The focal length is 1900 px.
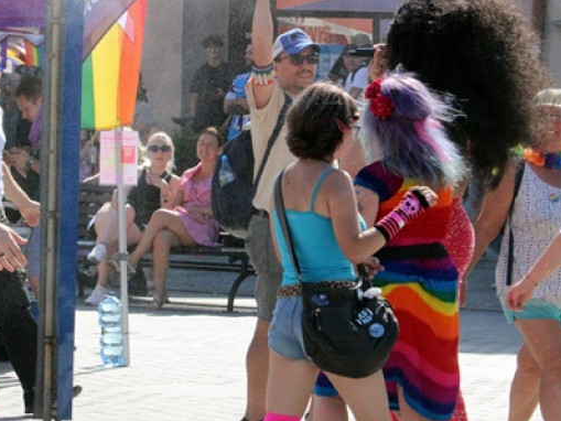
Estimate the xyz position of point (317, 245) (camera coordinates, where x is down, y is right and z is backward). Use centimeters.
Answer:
(12, 13, -649)

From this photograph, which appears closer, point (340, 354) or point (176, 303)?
point (340, 354)

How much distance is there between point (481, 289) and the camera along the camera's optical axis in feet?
57.7

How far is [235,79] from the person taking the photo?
73.9 ft

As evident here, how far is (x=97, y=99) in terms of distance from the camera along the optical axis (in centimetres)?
1111

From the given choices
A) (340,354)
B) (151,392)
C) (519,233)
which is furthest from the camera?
(151,392)

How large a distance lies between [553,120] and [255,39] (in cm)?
137

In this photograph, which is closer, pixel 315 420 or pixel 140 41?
pixel 315 420

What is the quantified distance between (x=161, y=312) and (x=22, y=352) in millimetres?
5931

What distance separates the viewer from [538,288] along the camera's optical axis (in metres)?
8.31

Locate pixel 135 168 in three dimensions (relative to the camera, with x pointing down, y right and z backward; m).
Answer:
(-0.28, -0.97, -12.68)

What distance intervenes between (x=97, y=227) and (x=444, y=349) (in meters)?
10.1

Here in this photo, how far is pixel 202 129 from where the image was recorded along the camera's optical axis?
74.7ft

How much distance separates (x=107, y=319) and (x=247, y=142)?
11.7 ft

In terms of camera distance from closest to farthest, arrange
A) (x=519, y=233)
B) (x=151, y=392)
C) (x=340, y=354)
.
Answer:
(x=340, y=354) < (x=519, y=233) < (x=151, y=392)

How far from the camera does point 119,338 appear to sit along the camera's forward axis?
12074 millimetres

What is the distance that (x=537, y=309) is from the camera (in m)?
8.37

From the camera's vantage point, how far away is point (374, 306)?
6456 millimetres

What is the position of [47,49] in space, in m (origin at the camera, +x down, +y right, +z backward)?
(-0.72, -1.04, -8.45)

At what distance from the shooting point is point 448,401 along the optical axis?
6.72 m

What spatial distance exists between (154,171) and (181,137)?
13.9 feet

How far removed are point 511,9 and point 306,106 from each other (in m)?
1.24
